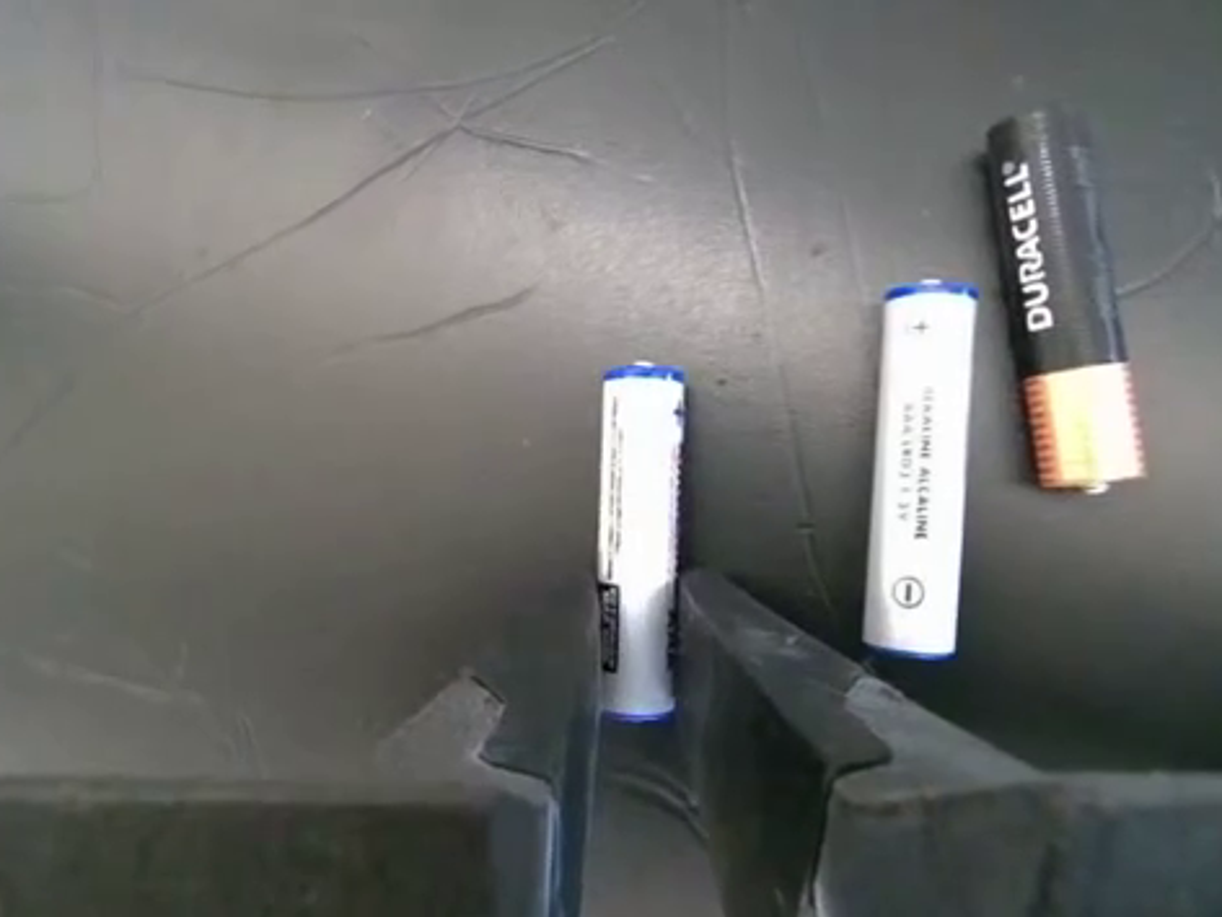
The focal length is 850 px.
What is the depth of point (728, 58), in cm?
11.3
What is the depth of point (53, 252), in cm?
13.3
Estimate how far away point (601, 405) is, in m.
0.12
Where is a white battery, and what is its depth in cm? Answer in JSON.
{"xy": [640, 534], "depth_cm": 10.6}
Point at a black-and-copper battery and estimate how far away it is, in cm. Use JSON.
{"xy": [1065, 288], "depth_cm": 9.8}
